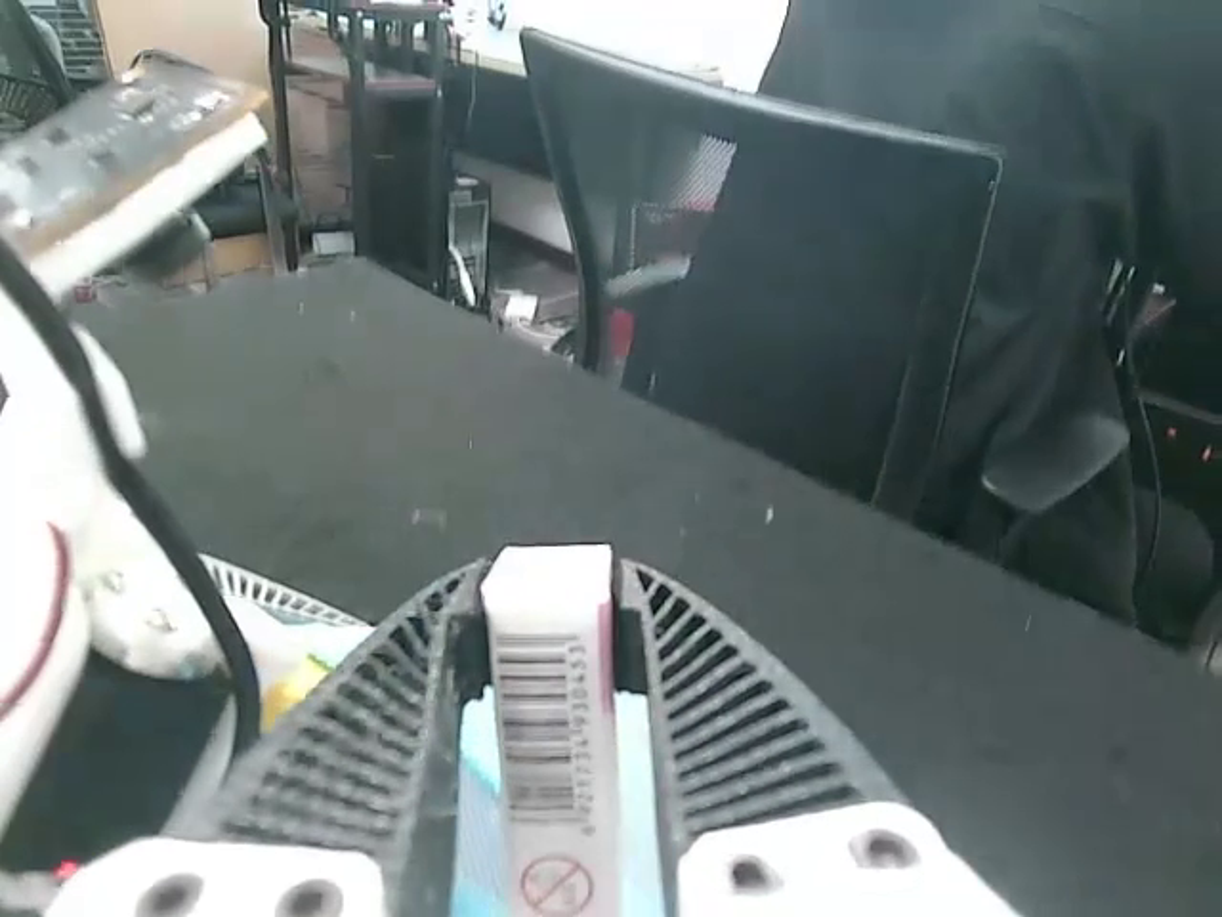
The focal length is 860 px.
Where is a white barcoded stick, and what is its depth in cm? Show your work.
Pixel: (550, 707)
Edges: (496, 732), (615, 729)
Size in the image = √((615 − 496)² + (732 − 729)²) = 119 px
Physical size ≈ 1.7 cm
Distance from the camera = focal length × physical size ÷ size in the image = 860 × 1.7 ÷ 119 = 12.3 cm
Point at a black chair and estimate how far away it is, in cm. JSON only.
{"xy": [802, 287], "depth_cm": 65.9}
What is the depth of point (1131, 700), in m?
0.38
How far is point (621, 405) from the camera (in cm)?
54.2
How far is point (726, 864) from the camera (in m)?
0.07
